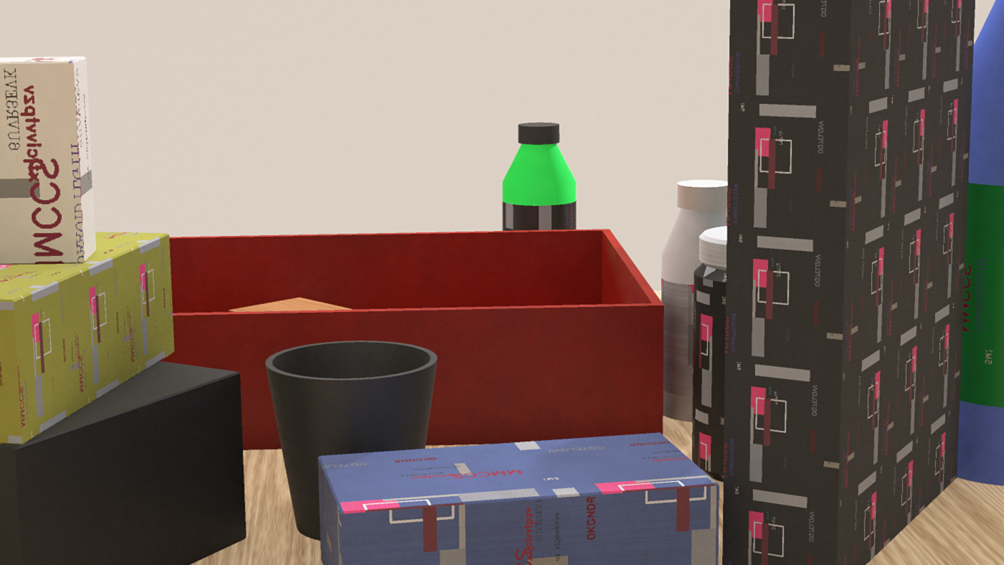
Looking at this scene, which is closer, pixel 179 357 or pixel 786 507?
pixel 786 507

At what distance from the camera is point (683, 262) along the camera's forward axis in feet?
3.302

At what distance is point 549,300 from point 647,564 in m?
0.496

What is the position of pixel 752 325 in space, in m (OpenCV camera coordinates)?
(0.104, 0.018, 0.749)

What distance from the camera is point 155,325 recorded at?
0.827 metres

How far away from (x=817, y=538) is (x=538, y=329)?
25.9 cm

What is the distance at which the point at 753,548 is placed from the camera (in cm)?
76.6

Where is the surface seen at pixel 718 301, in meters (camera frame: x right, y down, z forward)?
(0.106, 0.009, 0.886)

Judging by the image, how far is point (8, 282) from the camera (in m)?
0.722

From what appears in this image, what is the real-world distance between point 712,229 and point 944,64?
0.490ft

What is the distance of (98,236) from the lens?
834mm

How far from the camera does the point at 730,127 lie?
0.739 m

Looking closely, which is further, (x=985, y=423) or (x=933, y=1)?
(x=985, y=423)

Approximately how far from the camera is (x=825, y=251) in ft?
2.388

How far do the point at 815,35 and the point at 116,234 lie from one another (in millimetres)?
336

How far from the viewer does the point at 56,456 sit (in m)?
0.715

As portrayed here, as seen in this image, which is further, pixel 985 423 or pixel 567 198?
pixel 567 198
